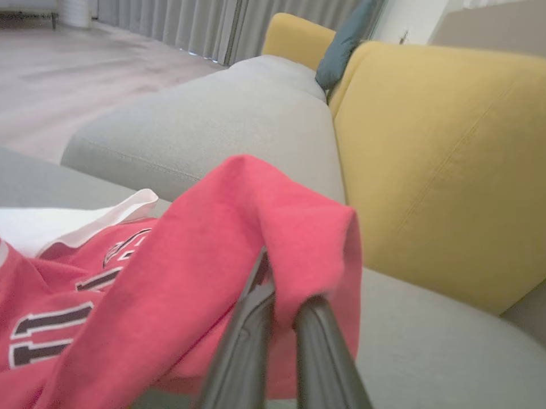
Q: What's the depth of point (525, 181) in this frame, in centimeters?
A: approximately 36.2 cm
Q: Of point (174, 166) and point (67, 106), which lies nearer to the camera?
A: point (174, 166)
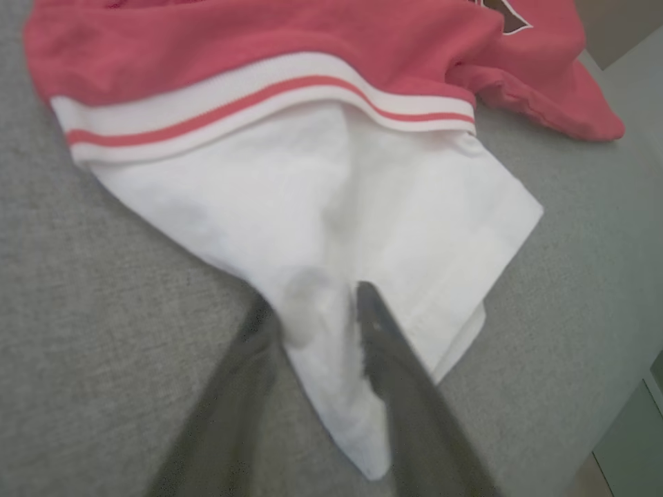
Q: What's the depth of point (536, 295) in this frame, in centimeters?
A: approximately 17.4 cm
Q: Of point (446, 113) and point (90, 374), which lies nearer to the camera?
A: point (90, 374)
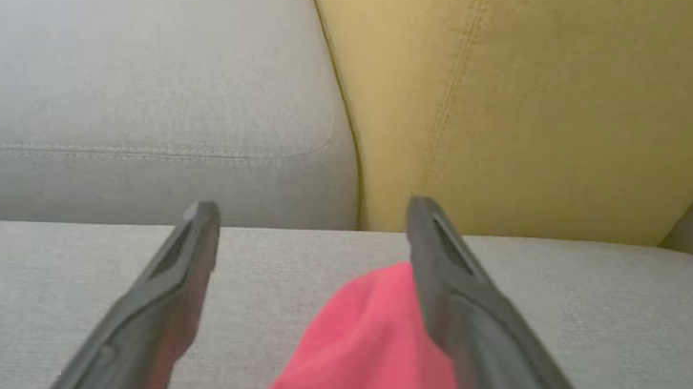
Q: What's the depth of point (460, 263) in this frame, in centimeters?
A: approximately 9.5 cm
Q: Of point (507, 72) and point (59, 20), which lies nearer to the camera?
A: point (507, 72)
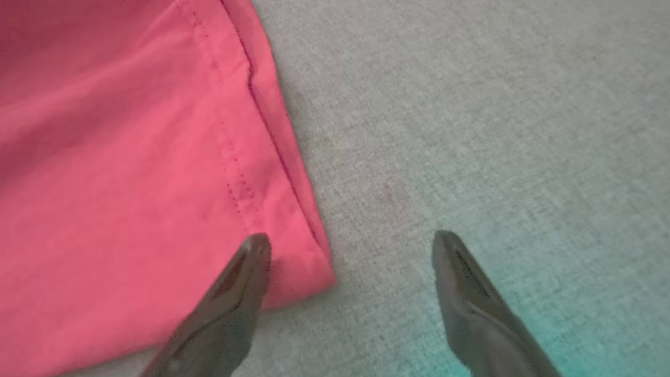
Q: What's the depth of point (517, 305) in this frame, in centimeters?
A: approximately 10.3 cm
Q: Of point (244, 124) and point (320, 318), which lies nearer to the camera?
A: point (320, 318)
